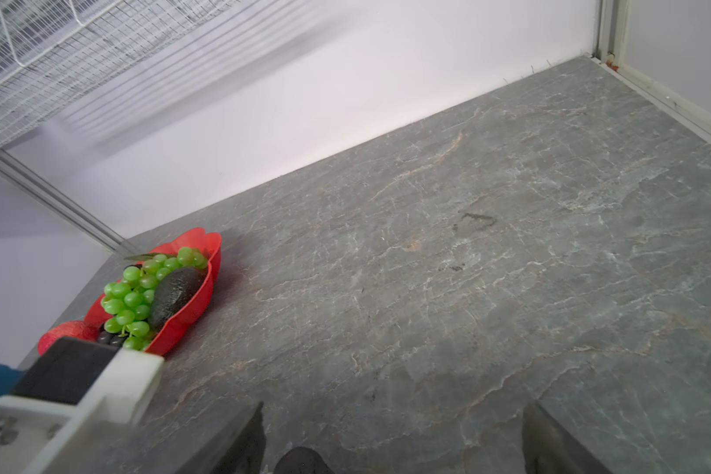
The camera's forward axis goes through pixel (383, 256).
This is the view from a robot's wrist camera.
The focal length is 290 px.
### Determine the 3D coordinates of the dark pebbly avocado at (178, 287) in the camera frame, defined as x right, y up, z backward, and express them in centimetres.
(-28.2, -4.2, -38.9)

